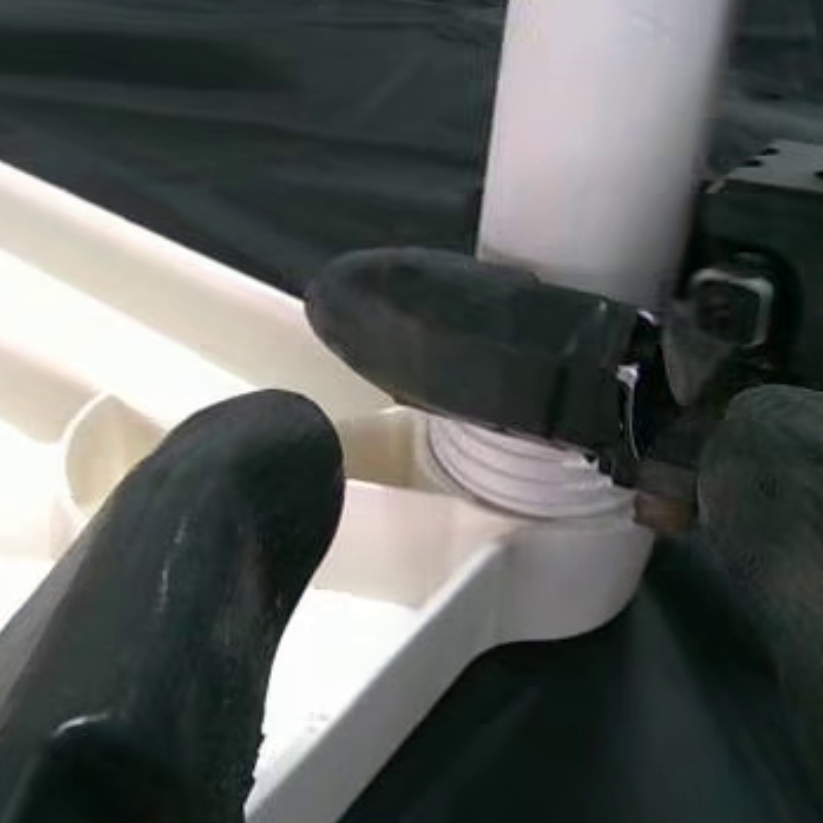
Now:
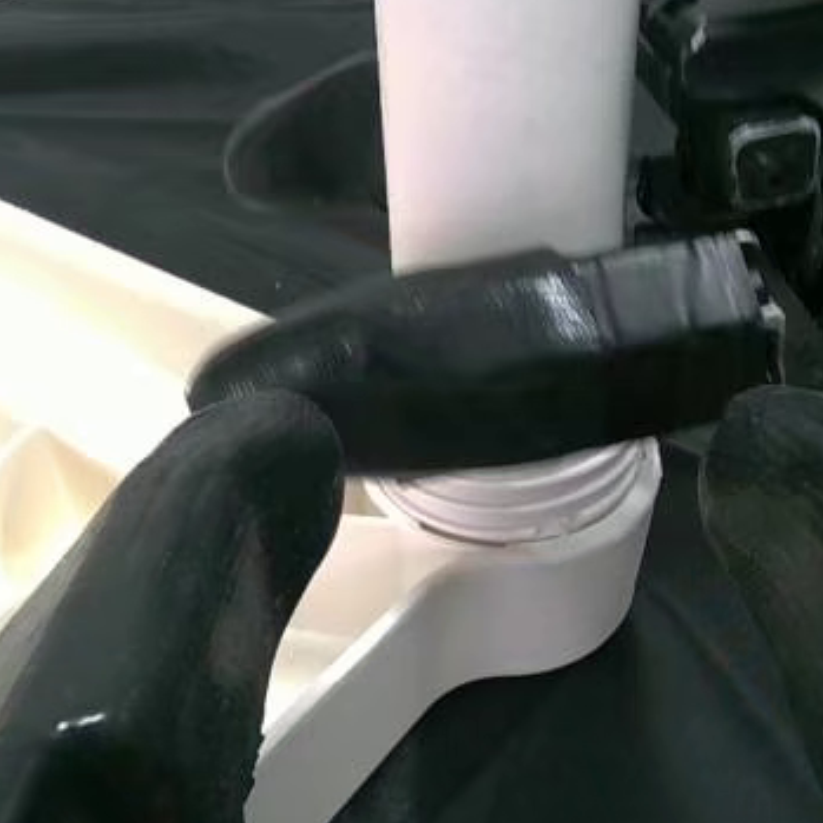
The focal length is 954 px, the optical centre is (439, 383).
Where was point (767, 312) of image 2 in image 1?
moved
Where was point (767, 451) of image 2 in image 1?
on the gripper
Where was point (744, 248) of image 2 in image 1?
moved
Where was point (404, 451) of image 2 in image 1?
moved
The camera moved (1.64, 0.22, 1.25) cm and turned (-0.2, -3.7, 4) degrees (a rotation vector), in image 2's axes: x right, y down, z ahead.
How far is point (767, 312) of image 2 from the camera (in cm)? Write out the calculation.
Same point in image 1: it moved, so can't triangulate
Depth by eye ~ 10.7 cm
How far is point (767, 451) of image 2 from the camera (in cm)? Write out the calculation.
Same point in image 1: it moves with the camera, so can't triangulate
Depth by eye ~ 8.6 cm
